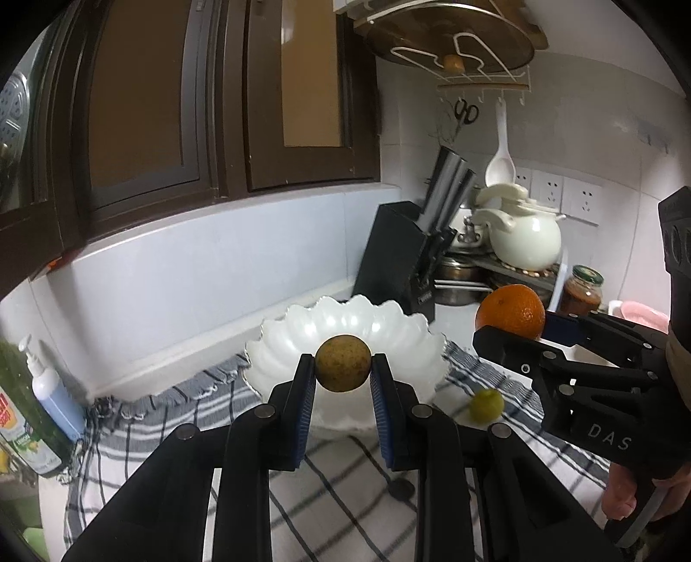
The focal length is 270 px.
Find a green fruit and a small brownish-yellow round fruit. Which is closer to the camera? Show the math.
Green fruit: pixel (486, 406), depth ~ 27.8 cm
Small brownish-yellow round fruit: pixel (342, 362), depth ~ 10.8 cm
Depths: 10.8 < 27.8
Answer: small brownish-yellow round fruit
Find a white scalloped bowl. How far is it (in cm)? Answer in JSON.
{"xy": [389, 328], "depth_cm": 44.9}
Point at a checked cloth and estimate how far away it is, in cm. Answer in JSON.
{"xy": [142, 427], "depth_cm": 27.0}
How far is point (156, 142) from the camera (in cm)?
34.8
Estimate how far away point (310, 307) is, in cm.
52.1
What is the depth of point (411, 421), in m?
0.07
